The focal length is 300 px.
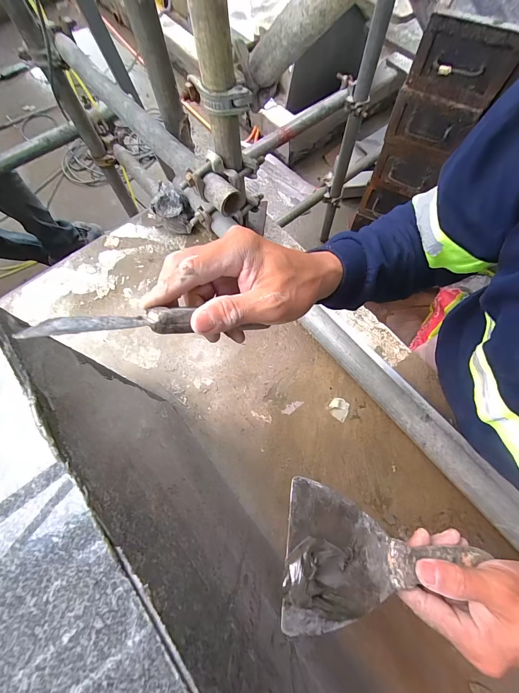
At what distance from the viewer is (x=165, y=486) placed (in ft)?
0.88

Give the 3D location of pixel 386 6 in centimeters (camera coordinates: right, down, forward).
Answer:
(34.4, -91.6, 81.4)

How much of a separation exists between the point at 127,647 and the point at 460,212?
36.0 centimetres

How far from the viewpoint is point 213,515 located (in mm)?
339

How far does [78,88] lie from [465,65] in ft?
3.82

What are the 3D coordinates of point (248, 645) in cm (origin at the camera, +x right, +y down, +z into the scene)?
(-0.8, 20.6, 20.8)

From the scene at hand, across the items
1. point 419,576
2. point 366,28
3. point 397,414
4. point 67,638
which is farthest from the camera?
point 366,28

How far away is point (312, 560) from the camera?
219 millimetres

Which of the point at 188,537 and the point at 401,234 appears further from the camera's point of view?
the point at 401,234

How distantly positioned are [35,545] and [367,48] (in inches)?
53.24

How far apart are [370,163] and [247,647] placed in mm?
1810

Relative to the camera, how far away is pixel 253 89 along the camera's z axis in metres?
0.46

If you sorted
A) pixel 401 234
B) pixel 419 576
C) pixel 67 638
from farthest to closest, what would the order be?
pixel 401 234, pixel 419 576, pixel 67 638

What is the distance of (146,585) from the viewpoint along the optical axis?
15.4cm

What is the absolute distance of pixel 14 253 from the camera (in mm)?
1403

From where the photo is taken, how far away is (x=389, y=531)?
1.656 ft

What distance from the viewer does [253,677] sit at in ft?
0.61

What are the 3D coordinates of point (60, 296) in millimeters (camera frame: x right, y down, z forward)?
(-451, -112, 681)

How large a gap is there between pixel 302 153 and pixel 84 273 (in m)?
1.66

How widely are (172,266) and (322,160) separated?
203.4cm

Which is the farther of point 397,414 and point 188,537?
point 397,414

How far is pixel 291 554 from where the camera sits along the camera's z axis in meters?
0.22

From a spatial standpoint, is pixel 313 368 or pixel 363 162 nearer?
pixel 313 368
